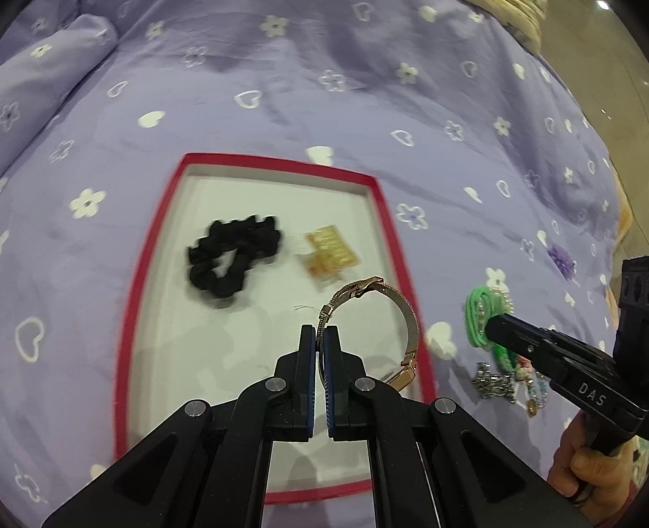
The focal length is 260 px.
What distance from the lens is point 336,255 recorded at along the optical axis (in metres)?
0.204

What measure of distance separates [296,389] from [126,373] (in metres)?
0.128

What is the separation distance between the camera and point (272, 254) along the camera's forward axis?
214 millimetres

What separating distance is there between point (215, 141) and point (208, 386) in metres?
0.267

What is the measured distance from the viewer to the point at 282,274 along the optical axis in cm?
21.4

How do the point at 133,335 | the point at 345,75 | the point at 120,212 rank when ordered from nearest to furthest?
the point at 133,335
the point at 120,212
the point at 345,75

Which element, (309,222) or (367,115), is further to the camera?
(367,115)

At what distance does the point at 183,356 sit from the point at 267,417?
0.121 metres

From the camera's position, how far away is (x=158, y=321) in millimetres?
158

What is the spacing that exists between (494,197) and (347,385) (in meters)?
0.458

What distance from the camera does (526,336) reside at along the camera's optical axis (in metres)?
0.131

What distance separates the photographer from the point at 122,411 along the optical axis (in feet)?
0.337

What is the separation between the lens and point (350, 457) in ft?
0.473

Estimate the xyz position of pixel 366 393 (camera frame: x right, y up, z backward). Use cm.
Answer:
(1.3, -3.9, -7.2)

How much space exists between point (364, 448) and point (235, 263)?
167 millimetres

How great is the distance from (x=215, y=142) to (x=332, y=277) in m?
0.214

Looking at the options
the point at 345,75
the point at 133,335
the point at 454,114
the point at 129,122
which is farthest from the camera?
the point at 454,114

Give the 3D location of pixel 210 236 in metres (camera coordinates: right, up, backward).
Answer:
(-0.088, 0.022, -0.187)

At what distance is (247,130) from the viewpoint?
11.57 inches

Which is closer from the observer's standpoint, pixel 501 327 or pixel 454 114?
pixel 501 327

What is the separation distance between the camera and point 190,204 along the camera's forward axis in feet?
0.729

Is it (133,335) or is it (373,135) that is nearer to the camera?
(133,335)

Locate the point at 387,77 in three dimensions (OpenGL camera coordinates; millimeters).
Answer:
(111, 321, -354)
